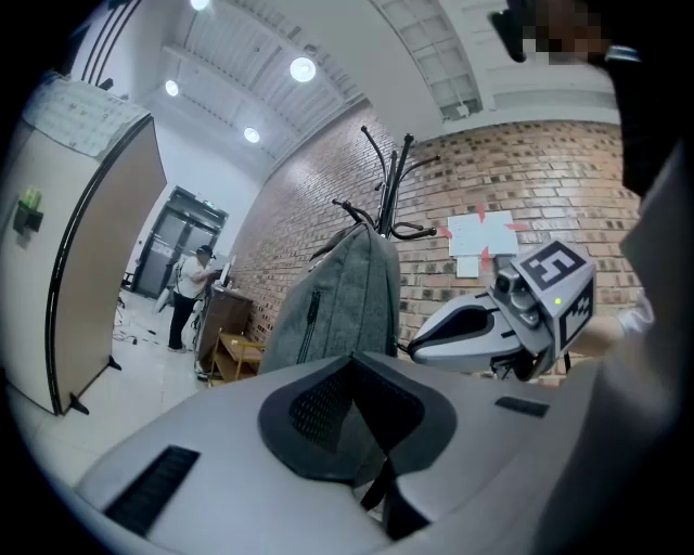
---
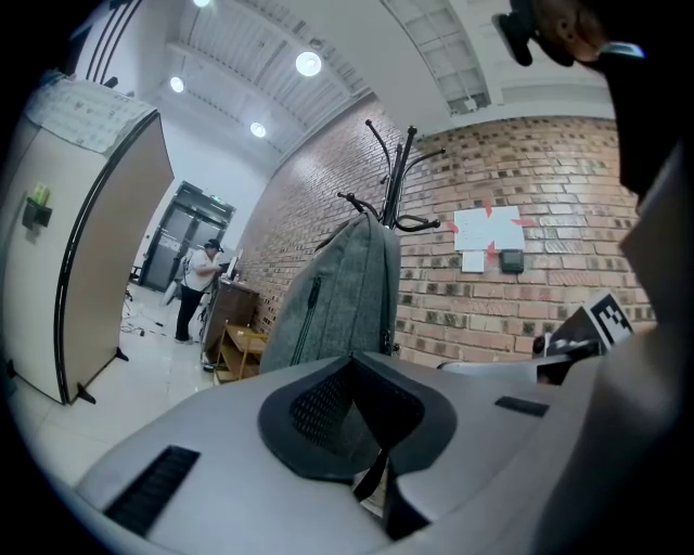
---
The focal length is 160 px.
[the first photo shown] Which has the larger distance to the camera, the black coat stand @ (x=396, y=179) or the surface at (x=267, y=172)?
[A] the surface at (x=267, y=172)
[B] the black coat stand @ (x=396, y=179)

A

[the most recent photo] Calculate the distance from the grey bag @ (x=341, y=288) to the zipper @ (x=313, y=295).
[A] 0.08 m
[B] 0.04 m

B

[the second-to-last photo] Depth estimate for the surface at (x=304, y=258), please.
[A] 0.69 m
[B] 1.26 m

B

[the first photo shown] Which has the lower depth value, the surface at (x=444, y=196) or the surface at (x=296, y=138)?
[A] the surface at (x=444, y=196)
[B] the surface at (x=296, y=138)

A

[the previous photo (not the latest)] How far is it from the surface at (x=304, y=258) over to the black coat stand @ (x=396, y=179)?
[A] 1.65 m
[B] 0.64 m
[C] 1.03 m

C

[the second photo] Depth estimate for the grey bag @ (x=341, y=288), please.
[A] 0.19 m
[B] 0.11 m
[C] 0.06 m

A

